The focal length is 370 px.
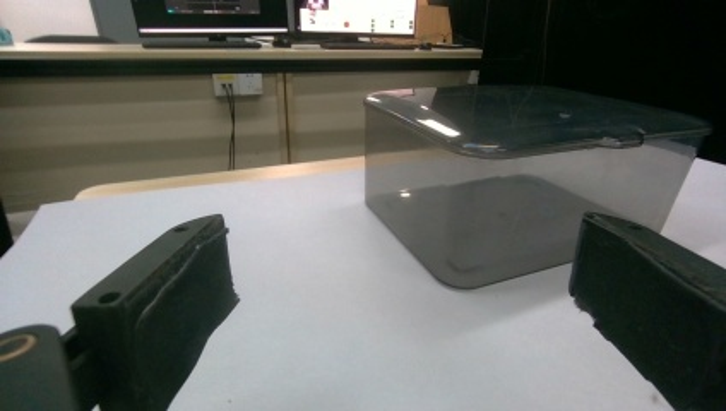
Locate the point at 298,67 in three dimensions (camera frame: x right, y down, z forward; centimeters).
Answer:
(-19.1, -40.7, 109.0)

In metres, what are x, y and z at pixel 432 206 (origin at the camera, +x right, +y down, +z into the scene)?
(0.046, 0.000, 0.251)

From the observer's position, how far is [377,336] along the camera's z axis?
213 mm

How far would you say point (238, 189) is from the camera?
388 millimetres

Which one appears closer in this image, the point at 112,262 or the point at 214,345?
the point at 214,345

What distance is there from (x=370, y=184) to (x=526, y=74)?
52.69 inches

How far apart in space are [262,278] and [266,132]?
130.8 cm

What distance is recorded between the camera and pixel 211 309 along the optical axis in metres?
0.081

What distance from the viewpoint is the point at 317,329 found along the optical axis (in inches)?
8.52

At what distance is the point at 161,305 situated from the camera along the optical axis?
2.54 inches

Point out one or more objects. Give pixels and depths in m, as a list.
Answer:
- wall socket [237,83]: 1.331 m
- box [521,180]: 0.222 m

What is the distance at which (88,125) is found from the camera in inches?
47.81

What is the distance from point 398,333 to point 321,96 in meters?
1.433

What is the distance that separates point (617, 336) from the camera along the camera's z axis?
0.080 metres

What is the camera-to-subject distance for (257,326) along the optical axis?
0.715ft

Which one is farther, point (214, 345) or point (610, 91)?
point (610, 91)

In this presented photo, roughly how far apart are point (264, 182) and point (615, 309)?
14.50 inches

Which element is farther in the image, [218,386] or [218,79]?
[218,79]
